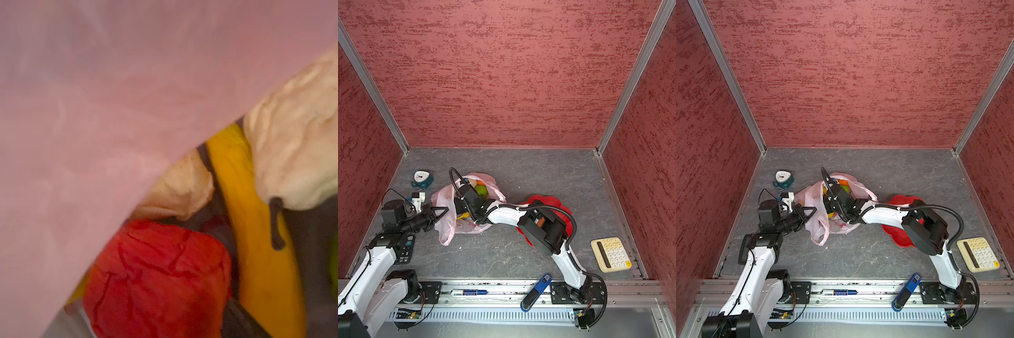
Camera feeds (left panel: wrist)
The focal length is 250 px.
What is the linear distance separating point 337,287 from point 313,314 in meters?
0.04

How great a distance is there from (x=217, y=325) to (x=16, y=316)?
95 mm

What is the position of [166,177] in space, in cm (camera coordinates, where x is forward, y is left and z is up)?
(13.3, 0.3, -0.4)

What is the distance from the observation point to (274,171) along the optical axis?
0.12 m

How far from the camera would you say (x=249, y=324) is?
0.277ft

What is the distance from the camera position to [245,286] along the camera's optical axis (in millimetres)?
126

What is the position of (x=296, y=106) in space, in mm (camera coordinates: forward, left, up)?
(119, -51, 24)

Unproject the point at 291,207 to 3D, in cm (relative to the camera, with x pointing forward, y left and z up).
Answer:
(11.9, -5.0, -1.5)

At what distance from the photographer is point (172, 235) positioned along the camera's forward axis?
0.416 feet

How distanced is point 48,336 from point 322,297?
17.0 centimetres

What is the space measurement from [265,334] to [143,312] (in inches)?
1.99

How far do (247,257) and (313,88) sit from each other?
7.5 cm

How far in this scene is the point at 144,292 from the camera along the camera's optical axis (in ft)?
0.37

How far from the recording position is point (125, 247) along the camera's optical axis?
0.405 feet

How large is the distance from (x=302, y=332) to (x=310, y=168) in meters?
0.07

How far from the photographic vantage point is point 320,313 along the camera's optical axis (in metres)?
0.14

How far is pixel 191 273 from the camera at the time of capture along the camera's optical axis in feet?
0.38

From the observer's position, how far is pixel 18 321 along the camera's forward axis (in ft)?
0.25
